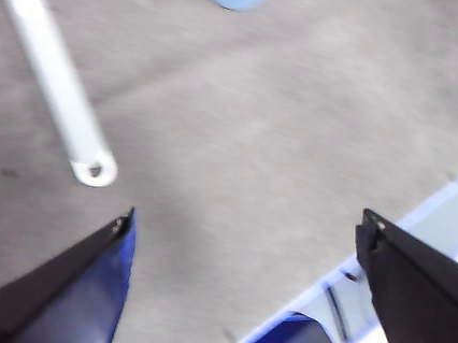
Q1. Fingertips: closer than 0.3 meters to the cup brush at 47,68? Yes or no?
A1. yes

